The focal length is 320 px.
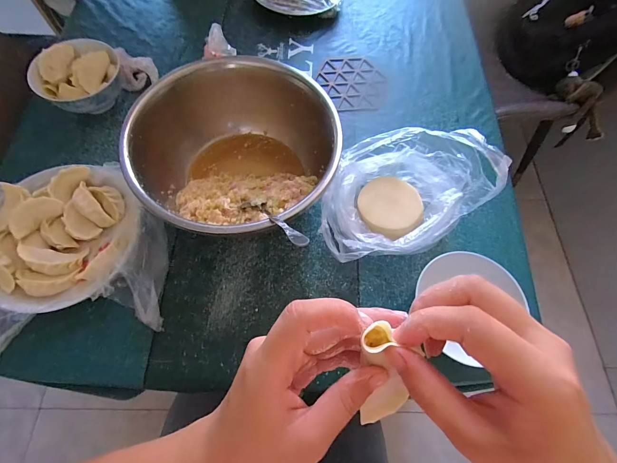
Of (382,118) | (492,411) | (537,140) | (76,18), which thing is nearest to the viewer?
(492,411)

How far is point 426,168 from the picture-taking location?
460 mm

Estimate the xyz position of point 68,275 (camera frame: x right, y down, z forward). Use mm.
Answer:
(-295, 54, 387)

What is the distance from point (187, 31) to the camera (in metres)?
0.610

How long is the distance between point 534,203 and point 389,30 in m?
1.145

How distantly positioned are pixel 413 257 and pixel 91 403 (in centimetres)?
116.0

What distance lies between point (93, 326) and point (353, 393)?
14.31 inches

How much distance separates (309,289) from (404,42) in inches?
20.46

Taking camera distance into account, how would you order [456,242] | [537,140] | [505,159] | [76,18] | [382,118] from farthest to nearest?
[537,140]
[76,18]
[382,118]
[456,242]
[505,159]

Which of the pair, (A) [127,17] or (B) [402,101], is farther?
(A) [127,17]

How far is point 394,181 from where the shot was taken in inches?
17.83

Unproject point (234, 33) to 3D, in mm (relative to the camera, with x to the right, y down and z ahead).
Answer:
(-142, -379, 605)

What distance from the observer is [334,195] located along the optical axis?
0.406 metres

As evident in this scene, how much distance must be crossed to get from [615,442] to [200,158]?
1525 mm

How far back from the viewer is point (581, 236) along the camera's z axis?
118.7 cm

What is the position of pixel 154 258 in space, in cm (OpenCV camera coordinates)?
(-18.6, 3.3, 38.0)

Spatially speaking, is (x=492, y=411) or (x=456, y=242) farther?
(x=456, y=242)

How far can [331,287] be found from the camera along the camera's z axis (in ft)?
1.365

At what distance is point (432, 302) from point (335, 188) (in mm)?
258

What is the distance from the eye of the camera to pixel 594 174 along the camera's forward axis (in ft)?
3.734

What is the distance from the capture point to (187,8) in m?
0.637

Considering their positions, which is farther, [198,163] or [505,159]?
[198,163]

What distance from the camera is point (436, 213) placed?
422 millimetres
